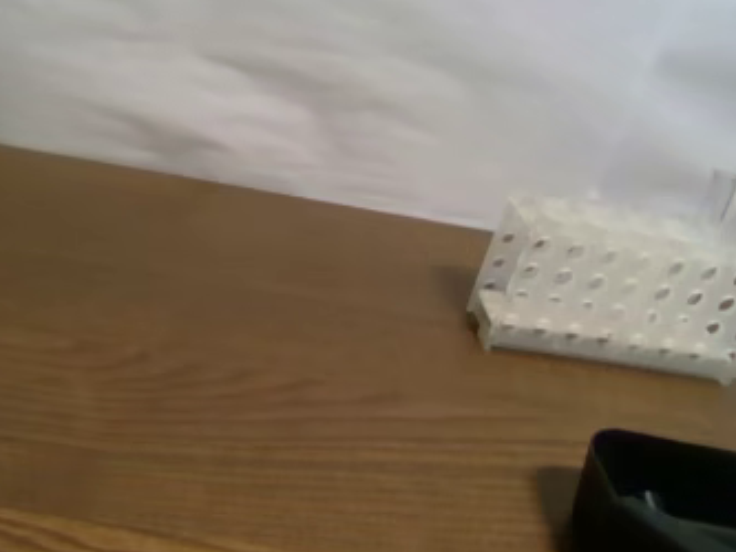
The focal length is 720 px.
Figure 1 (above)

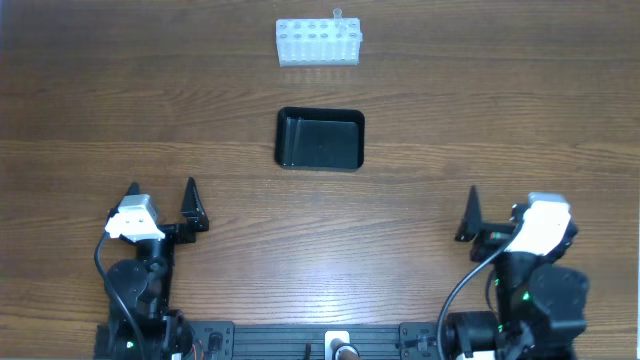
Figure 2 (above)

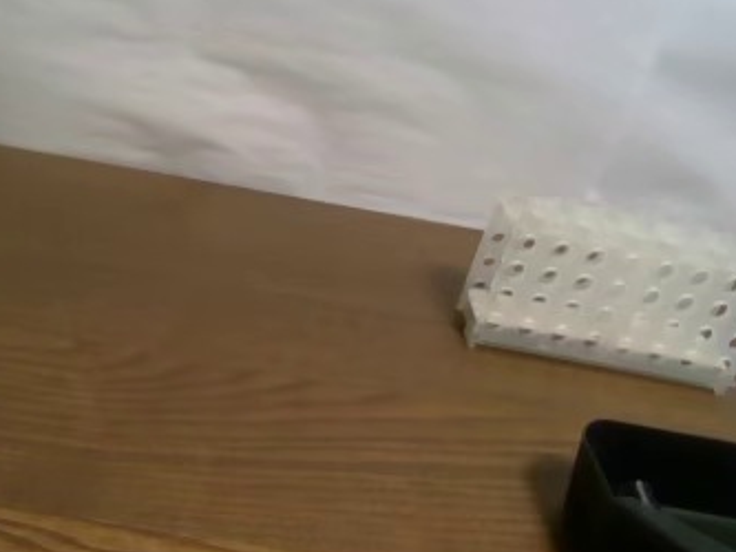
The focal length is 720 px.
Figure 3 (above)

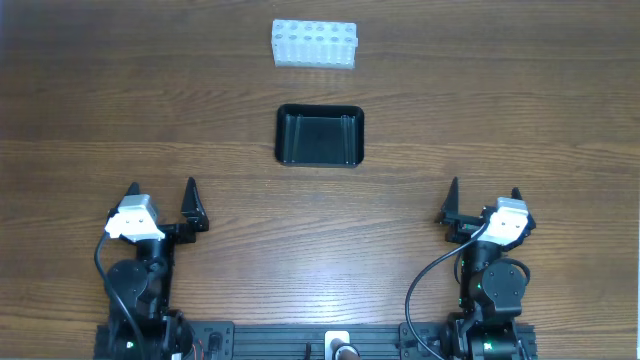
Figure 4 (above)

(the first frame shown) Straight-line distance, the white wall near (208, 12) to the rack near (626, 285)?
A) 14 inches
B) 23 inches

A)

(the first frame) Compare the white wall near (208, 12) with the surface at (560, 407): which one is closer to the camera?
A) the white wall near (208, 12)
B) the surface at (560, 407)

B)

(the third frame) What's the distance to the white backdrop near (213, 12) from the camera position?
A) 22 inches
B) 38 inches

A)

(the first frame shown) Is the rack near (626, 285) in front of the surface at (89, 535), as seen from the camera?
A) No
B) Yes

A)

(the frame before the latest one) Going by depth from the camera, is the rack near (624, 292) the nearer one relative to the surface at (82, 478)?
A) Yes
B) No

B)

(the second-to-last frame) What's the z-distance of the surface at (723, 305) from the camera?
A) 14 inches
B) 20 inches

B)

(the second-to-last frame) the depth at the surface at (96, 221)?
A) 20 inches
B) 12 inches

A)

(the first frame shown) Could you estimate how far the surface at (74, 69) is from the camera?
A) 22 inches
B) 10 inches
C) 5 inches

A)

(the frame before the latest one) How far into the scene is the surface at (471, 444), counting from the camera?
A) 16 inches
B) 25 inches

A)

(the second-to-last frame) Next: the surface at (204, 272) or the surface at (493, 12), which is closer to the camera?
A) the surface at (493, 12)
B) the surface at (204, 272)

B)

